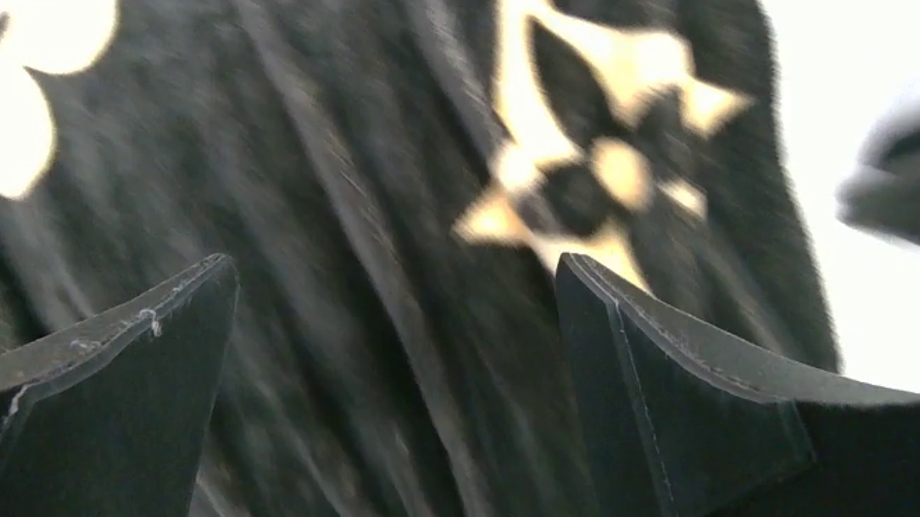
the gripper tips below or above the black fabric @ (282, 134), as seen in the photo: below
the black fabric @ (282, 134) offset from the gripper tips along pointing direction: 0.065 m
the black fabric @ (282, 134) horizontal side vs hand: left
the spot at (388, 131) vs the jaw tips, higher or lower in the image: higher
